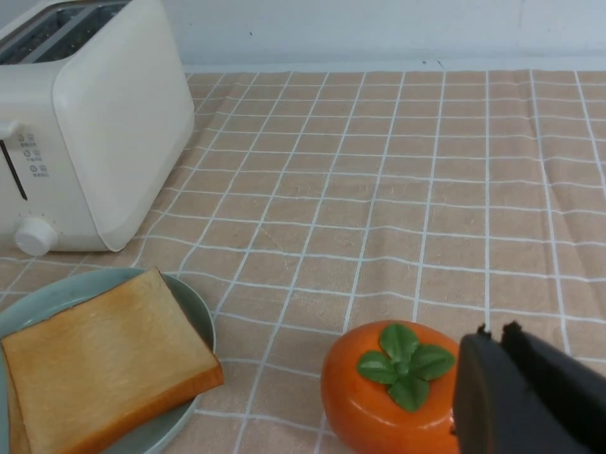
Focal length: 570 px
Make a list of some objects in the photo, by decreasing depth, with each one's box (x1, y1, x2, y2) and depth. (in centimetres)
1. toasted bread slice: [1, 269, 223, 454]; 35.5 cm
2. red tomato: [321, 320, 459, 454]; 29.6 cm

